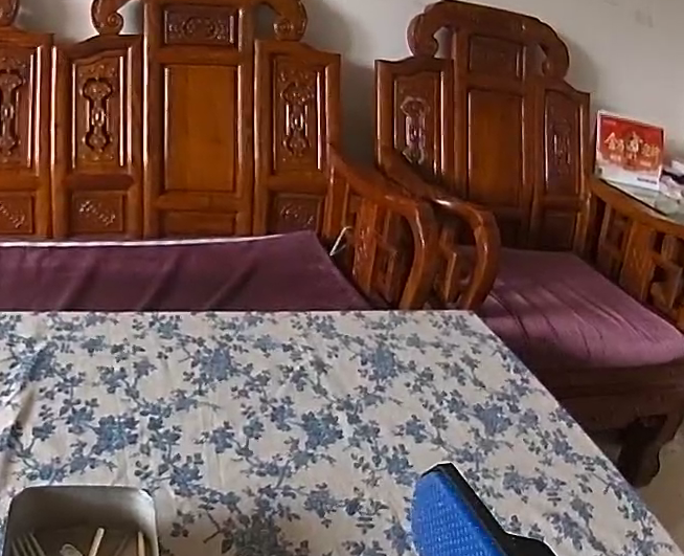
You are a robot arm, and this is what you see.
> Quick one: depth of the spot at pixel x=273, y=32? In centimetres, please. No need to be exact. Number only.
151
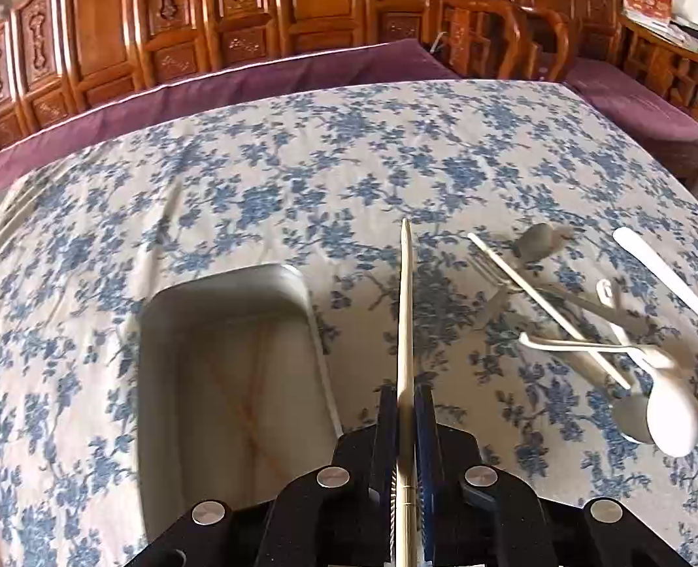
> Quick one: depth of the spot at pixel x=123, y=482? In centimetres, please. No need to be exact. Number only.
23
